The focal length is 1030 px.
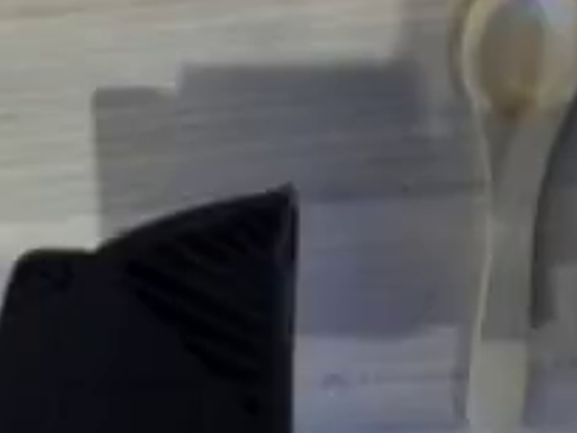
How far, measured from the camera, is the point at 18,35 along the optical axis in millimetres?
205

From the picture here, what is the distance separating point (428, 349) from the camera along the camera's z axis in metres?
0.242

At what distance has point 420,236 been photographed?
0.750ft

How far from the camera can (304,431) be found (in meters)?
0.251

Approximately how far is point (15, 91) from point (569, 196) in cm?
12.1

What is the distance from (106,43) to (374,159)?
6.1 cm

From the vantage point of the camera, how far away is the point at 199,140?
0.216m

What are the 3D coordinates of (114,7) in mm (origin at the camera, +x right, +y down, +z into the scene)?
(-35, -42, 203)

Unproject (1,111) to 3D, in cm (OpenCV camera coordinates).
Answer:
(-5.9, -2.2, 21.2)

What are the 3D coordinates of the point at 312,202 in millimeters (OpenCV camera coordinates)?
(5, -3, 224)

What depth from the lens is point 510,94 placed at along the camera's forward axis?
8.37 inches

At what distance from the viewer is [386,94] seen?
21.4 cm

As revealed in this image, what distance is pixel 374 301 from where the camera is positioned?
23.6cm

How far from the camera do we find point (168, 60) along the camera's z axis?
208mm
